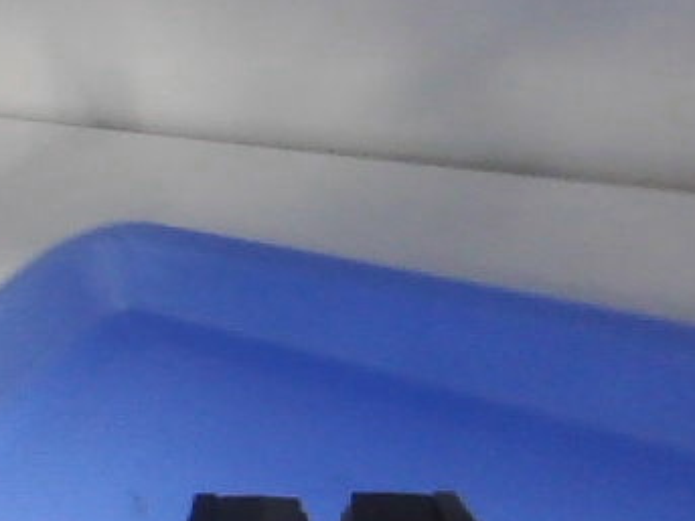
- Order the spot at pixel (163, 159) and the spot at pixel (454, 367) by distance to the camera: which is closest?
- Pretty sure it's the spot at pixel (454, 367).
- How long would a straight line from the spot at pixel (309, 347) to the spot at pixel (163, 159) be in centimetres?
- Roughly 22.3 cm.
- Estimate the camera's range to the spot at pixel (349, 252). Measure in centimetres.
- Its depth is about 43.5 cm.
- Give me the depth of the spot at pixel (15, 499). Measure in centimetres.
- 32.9 cm from the camera.
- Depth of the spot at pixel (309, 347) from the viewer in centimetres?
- Its depth is about 37.2 cm.
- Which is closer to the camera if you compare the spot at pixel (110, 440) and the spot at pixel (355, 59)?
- The spot at pixel (110, 440) sits closer.
